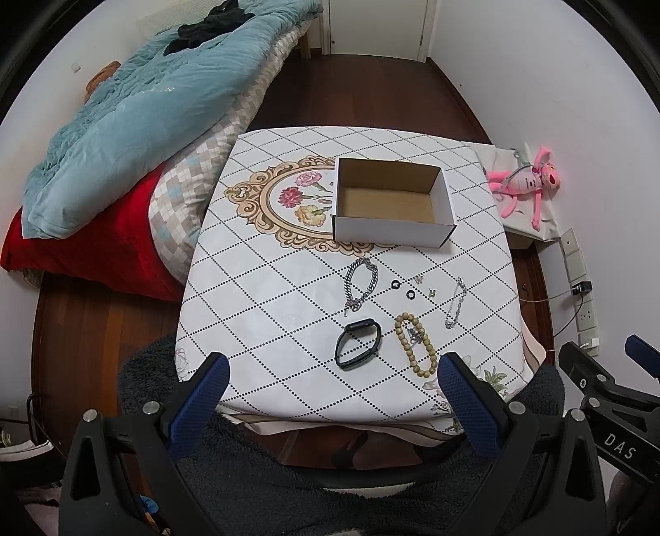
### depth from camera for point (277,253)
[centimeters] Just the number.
39.1

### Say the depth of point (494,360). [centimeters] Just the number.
32.2

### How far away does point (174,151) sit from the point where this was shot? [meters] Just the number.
0.424

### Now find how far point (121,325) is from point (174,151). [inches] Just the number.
32.6

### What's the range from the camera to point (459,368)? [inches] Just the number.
3.6

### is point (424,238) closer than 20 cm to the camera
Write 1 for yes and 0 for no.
0

